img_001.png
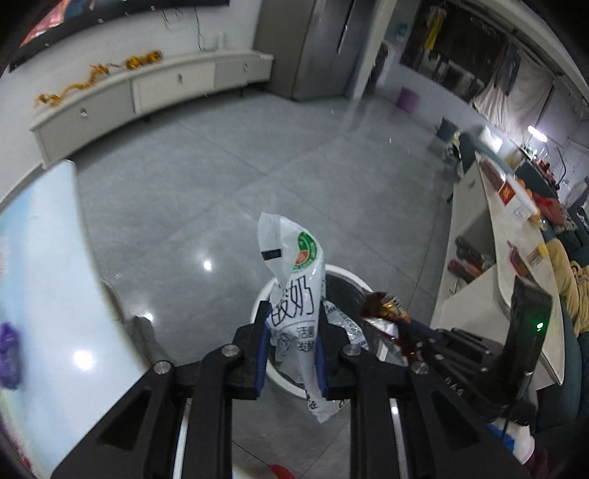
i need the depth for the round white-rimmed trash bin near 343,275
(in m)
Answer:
I'd say 0.423 m.
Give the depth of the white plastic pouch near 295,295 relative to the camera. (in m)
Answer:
Its depth is about 0.102 m.
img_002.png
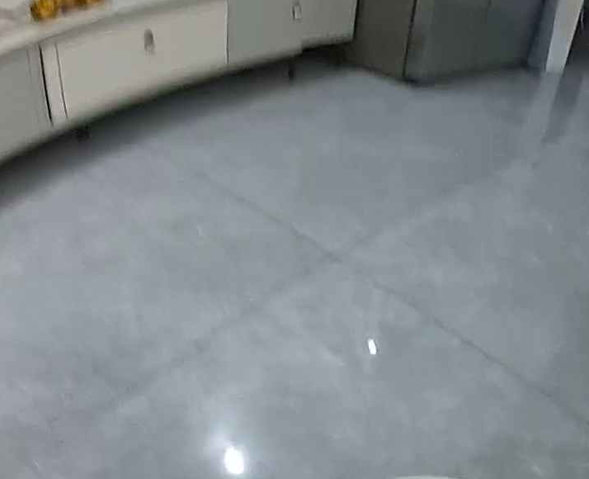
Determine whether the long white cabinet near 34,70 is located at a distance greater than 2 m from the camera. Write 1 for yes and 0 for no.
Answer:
0
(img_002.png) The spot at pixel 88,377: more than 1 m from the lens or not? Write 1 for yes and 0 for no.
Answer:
0
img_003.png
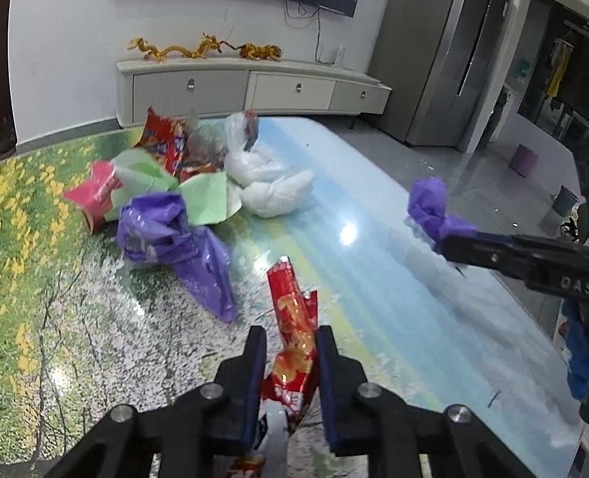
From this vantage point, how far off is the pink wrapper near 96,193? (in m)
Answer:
Roughly 0.190 m.
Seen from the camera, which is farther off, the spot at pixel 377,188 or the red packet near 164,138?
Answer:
The spot at pixel 377,188, I'd say.
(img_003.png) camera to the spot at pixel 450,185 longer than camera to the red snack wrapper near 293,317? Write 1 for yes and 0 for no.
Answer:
1
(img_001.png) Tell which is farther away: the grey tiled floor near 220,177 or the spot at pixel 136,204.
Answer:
My answer is the grey tiled floor near 220,177.
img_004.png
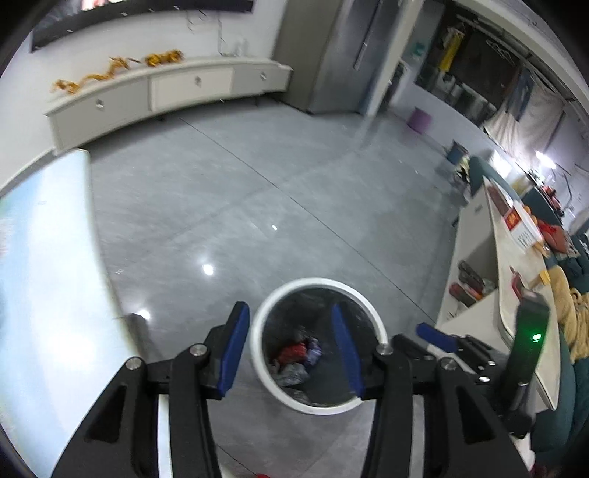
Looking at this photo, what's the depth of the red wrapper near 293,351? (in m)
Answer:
I'd say 0.475 m.
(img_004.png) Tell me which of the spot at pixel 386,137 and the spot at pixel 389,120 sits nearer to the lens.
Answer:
Should be the spot at pixel 386,137.
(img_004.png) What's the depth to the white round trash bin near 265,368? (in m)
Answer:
About 0.299 m.
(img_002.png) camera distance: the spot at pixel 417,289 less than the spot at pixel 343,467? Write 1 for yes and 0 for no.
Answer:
0
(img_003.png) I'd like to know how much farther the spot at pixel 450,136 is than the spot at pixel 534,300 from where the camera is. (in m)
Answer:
I'd say 1.283 m.
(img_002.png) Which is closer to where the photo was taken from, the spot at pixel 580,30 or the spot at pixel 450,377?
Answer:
The spot at pixel 450,377, I think.
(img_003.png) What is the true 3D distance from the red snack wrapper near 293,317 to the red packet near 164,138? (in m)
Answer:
Roughly 0.231 m.
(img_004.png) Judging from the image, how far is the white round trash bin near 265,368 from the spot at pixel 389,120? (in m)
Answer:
3.205 m
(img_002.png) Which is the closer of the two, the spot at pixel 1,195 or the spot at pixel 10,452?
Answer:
The spot at pixel 10,452 is closest.
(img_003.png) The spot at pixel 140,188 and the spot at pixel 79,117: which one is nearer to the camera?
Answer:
The spot at pixel 140,188 is in front.
